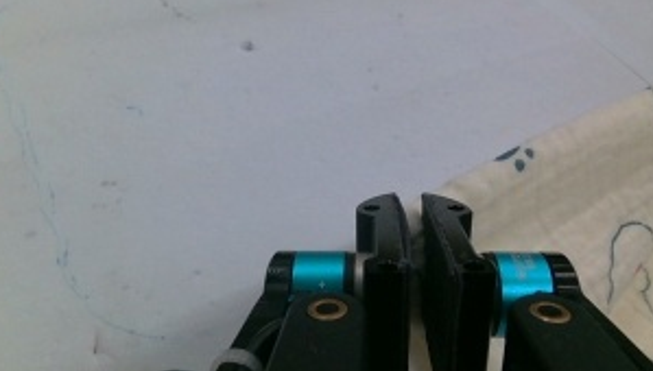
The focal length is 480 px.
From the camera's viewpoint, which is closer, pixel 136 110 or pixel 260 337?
pixel 260 337

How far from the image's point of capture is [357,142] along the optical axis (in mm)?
187

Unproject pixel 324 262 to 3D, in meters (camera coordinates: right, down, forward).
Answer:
(0.000, 0.014, 0.083)

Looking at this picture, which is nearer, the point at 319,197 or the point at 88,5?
the point at 319,197

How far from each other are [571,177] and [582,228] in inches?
0.77

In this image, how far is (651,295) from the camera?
155mm

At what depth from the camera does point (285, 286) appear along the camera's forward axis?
81 mm

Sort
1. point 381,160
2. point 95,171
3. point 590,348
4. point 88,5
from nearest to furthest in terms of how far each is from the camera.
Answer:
1. point 590,348
2. point 95,171
3. point 381,160
4. point 88,5

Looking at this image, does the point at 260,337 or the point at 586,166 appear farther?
the point at 586,166

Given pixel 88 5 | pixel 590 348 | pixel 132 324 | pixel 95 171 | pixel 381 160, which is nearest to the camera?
pixel 590 348

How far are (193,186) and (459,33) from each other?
163 mm

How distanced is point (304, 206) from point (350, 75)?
76 mm

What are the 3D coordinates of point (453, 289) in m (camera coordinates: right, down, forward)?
(0.020, 0.017, 0.074)

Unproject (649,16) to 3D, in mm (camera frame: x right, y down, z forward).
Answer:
(210, -110, 297)

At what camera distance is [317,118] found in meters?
0.193

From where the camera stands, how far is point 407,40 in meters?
0.236

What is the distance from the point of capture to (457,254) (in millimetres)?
78

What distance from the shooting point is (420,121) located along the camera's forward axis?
20.0cm

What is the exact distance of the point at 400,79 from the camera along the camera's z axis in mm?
216

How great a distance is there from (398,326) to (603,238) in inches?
4.33

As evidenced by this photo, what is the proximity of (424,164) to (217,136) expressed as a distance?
0.260 ft

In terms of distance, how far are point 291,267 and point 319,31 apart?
17.2 centimetres

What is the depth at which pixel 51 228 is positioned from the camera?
14.7 centimetres
